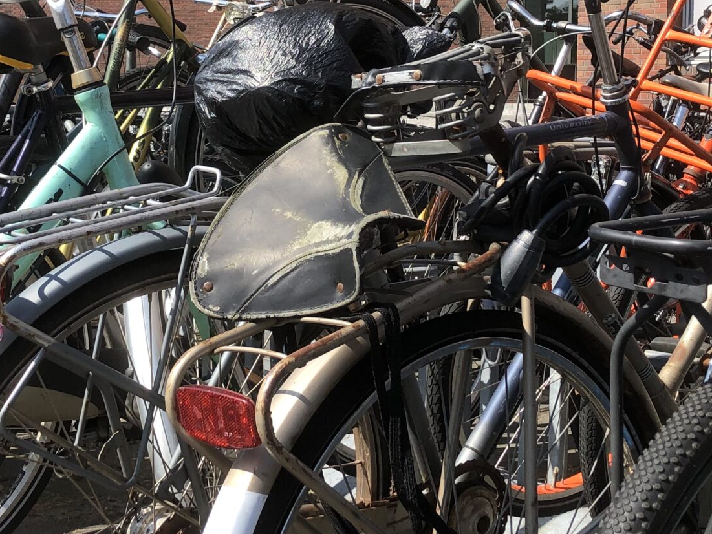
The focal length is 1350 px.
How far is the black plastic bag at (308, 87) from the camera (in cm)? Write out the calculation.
Edges: (207, 142), (401, 22)
Actual size ≈ 39.2 cm
Apparent size = sqrt((401 - 207)^2 + (142 - 22)^2) = 228 px
Depth = focal length * actual size / apparent size = 1350 * 39.2 / 228 = 232.1 cm
